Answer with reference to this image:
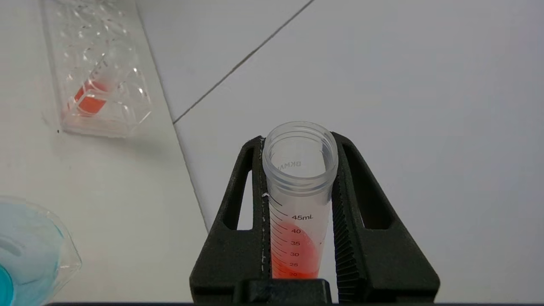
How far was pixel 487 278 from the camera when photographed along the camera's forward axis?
0.254 metres

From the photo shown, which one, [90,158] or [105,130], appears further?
[105,130]

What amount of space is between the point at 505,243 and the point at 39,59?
55.8cm

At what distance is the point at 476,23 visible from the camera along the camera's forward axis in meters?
0.262

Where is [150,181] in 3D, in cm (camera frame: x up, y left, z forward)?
(-4.1, 17.3, 39.5)

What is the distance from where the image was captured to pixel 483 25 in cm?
25.9

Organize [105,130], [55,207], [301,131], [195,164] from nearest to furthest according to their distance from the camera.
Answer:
[301,131], [55,207], [105,130], [195,164]

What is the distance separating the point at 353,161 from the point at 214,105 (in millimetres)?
370

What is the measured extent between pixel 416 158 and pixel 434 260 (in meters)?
0.105

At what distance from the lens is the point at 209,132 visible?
1.481 ft

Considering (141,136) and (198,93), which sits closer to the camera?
(141,136)

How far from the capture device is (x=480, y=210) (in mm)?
259

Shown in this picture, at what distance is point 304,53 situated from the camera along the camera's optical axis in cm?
36.7

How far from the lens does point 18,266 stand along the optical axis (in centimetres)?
23.6

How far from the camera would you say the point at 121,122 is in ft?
1.248

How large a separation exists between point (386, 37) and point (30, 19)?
1.507 ft

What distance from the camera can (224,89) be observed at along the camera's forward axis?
1.440ft

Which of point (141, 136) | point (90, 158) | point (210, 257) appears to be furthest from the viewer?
point (141, 136)

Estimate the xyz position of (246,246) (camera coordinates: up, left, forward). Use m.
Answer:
(-0.026, 0.007, 0.078)

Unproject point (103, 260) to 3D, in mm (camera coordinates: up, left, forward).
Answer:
(-114, 180, 295)

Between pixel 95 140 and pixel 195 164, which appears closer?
pixel 95 140

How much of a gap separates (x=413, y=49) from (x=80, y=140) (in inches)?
15.80

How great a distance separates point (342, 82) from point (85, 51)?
0.369m
